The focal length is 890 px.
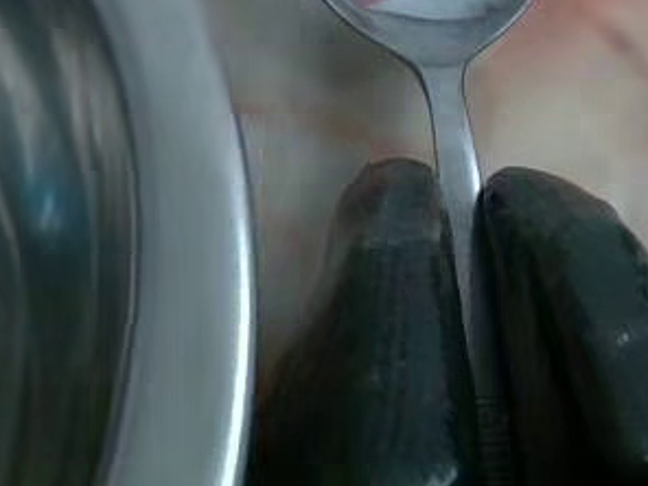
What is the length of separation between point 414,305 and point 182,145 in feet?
0.080

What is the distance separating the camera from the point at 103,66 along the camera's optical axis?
82 mm

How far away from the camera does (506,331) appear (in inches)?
3.01

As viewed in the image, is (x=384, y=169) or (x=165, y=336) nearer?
(x=165, y=336)

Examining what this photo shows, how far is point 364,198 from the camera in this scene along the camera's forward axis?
0.085m

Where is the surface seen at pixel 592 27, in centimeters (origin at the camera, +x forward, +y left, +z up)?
(14.1, -4.4, 3.5)

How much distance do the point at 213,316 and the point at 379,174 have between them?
0.033 m

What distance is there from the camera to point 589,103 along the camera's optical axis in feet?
0.443

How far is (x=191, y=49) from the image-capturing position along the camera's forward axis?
3.19 inches

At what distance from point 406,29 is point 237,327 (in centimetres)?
6.8

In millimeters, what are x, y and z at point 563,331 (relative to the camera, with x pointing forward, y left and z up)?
(67, -18, -7)

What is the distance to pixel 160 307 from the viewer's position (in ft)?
0.211

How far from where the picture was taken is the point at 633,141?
13.3cm

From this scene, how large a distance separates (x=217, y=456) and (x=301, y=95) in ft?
0.246

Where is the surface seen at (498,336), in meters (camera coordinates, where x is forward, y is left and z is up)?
(0.080, -0.016, -0.008)

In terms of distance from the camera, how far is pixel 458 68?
4.69 inches

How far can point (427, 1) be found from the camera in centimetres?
12.2

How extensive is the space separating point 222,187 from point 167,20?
0.063 ft
